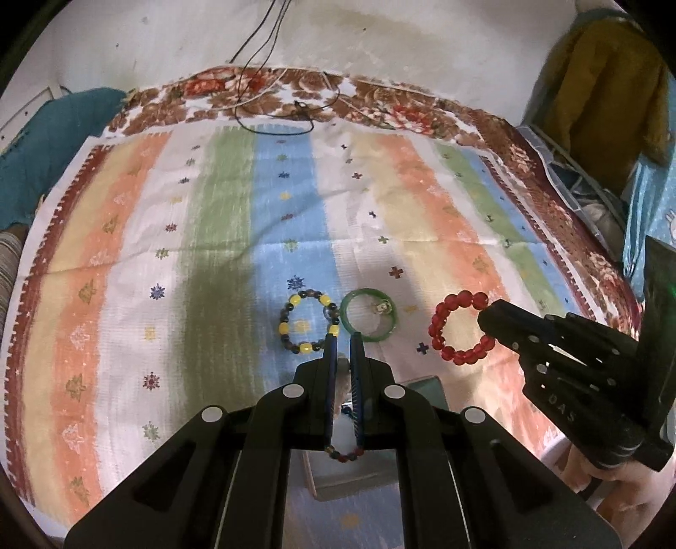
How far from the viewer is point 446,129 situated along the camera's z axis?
0.745 meters

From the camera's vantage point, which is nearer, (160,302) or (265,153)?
(160,302)

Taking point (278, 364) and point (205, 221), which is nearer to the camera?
point (278, 364)

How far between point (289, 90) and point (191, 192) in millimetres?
526

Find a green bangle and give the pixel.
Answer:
(372, 339)

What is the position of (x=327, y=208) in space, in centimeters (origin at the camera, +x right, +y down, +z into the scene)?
(-2.5, -11.4, 41.3)

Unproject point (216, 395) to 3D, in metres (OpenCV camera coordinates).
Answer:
(-0.131, 0.122, 0.228)

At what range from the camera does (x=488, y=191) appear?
0.620 metres

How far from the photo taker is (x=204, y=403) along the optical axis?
0.220 m

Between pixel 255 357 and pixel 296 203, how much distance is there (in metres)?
0.256

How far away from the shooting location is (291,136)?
527mm

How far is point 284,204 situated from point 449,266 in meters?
0.289

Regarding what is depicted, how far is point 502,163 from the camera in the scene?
79.7 cm

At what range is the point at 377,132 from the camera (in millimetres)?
632

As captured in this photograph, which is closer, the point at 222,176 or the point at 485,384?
the point at 485,384

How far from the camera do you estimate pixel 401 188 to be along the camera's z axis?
50.0cm

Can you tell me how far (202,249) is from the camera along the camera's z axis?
323mm

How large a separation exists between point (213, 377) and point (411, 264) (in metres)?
0.311
